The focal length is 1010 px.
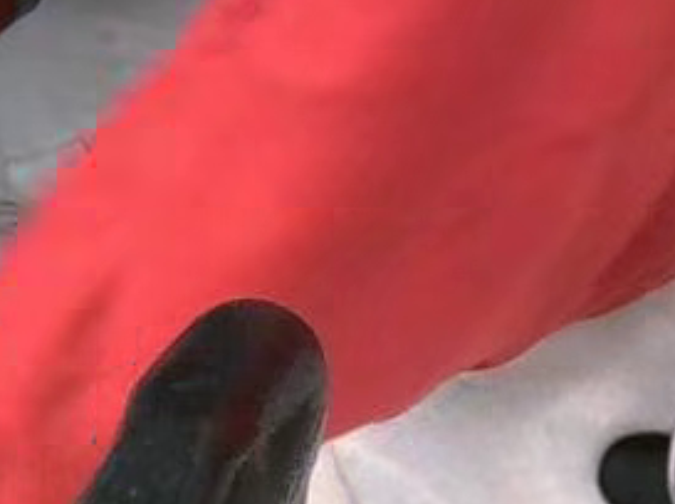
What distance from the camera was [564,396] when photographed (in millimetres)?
694

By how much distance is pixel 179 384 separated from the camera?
0.275 ft

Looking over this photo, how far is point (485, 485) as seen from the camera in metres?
0.698

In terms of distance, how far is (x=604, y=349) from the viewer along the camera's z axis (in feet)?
2.275

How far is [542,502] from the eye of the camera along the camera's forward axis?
26.99 inches

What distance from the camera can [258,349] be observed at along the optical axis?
90 mm

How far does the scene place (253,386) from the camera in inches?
3.27

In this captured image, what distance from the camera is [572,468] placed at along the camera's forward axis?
0.684 metres
